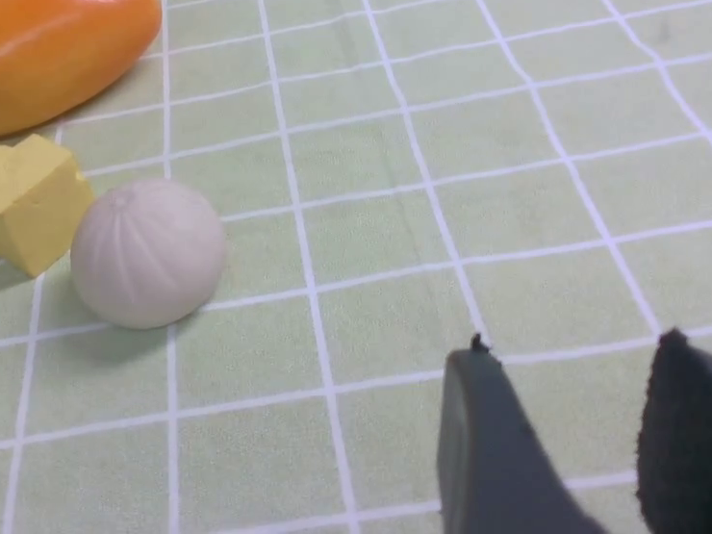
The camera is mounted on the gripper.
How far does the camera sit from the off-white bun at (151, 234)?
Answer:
10.7 in
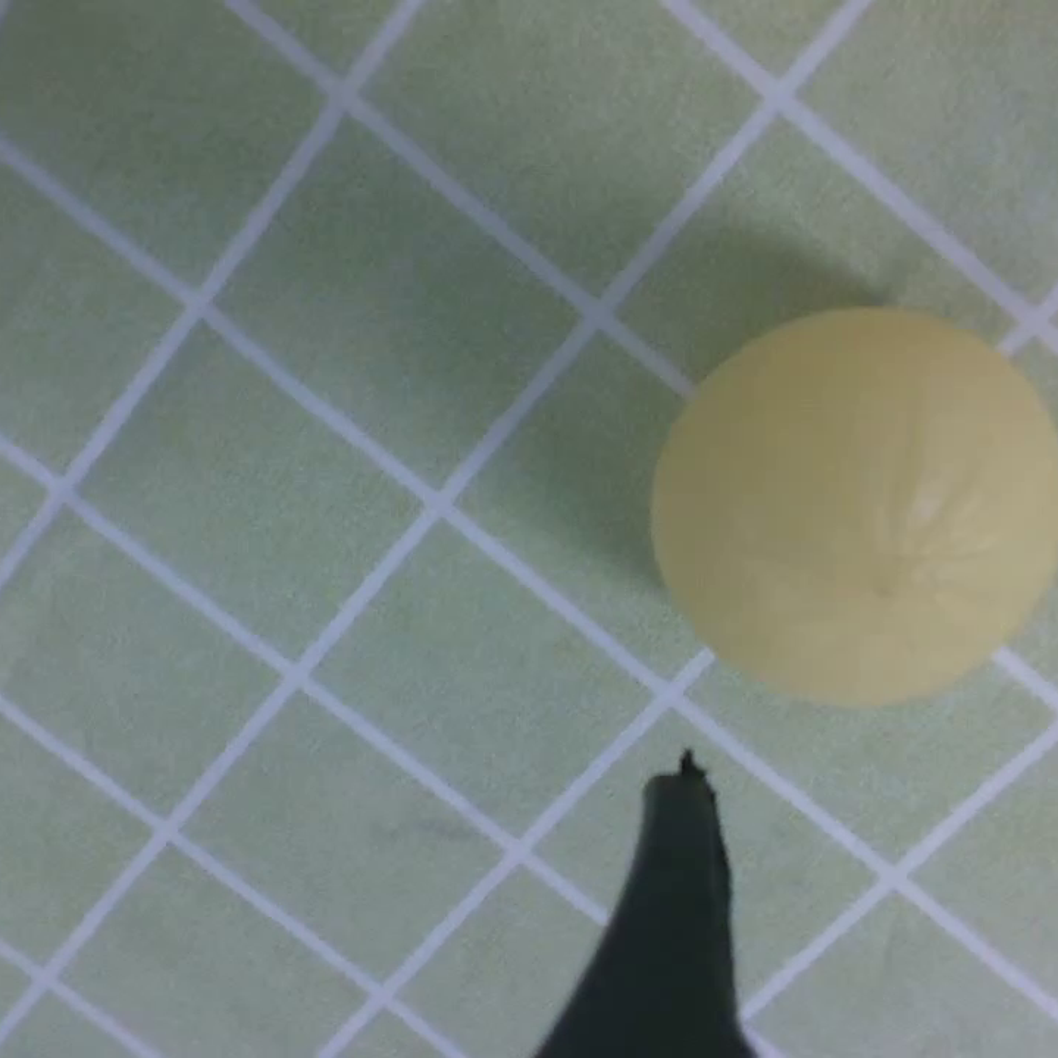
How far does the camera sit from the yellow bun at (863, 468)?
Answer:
6.6 in
